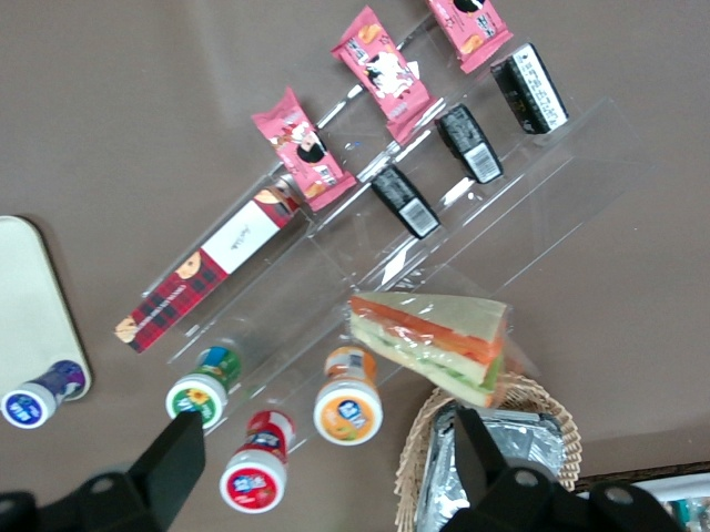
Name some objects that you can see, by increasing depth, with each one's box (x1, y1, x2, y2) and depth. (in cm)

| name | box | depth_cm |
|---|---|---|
| wrapped sandwich | [349, 293, 508, 407] | 32.8 |
| small black box | [491, 43, 569, 134] | 35.8 |
| small black box | [436, 104, 504, 183] | 36.9 |
| small black box | [372, 165, 440, 239] | 38.2 |
| pink snack packet | [427, 0, 513, 73] | 41.8 |
| pink snack packet | [332, 7, 435, 144] | 42.3 |
| pink snack packet | [252, 88, 356, 211] | 44.9 |
| silver foil pouch | [415, 405, 566, 532] | 55.4 |
| clear plastic tray | [160, 18, 652, 444] | 56.8 |
| wicker basket | [395, 374, 581, 532] | 58.3 |
| white rectangular tray | [0, 216, 91, 399] | 58.4 |

